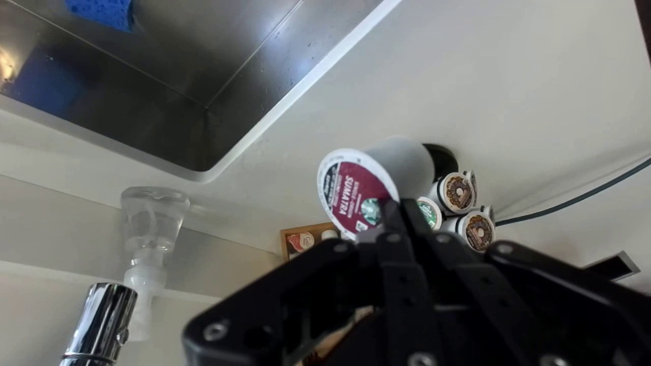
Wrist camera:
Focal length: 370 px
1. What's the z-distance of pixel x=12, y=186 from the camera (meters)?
0.43 meters.
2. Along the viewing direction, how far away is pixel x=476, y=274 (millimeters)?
100 millimeters.
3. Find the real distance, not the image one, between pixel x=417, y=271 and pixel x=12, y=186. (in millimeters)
504 millimeters.
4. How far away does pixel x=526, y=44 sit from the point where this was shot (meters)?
0.41 meters.
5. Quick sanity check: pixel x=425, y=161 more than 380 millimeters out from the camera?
No.
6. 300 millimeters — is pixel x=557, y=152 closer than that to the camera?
No.
